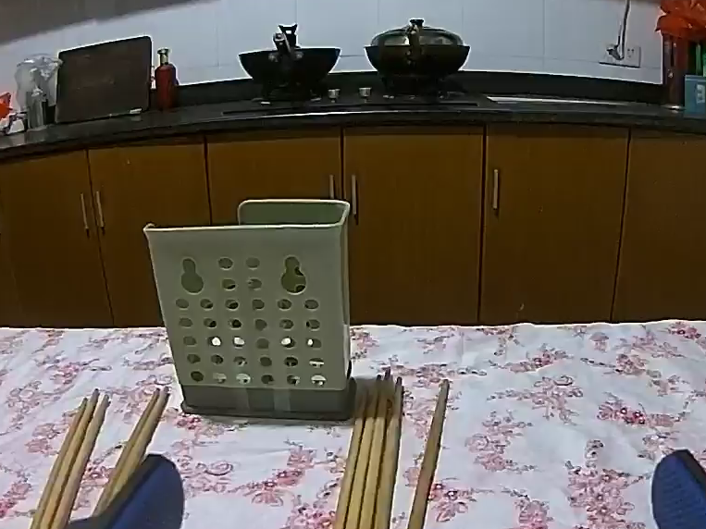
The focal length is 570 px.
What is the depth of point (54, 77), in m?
1.751
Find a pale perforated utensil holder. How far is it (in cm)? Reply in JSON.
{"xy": [256, 319], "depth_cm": 36.7}
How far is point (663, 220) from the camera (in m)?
1.576
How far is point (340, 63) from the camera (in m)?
1.886
